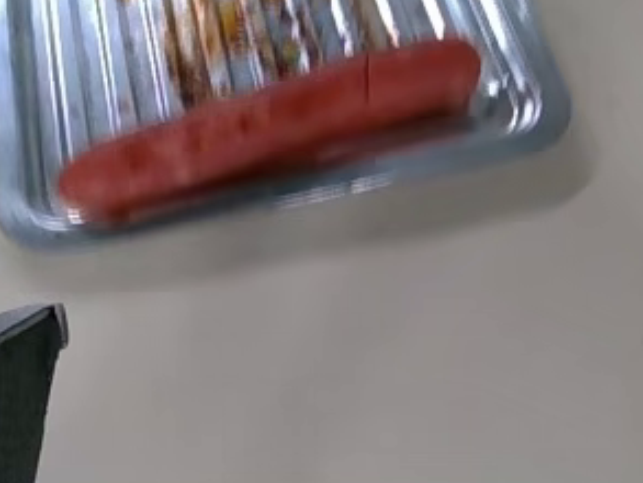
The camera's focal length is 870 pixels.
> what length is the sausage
around 4.1 inches
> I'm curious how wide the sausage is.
Approximately 0.8 inches.
